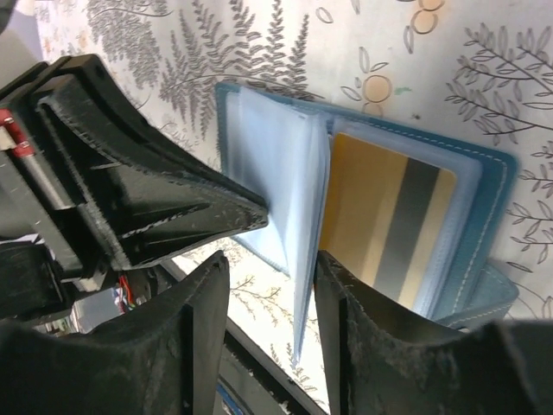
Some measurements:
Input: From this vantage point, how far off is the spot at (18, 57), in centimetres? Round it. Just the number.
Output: 16
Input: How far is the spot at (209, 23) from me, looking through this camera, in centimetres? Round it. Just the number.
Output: 22
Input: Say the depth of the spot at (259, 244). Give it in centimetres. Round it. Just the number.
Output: 24
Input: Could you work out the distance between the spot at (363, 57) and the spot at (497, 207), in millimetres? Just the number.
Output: 78
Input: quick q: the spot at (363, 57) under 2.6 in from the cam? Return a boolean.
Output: False
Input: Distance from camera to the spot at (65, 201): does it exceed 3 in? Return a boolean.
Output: True
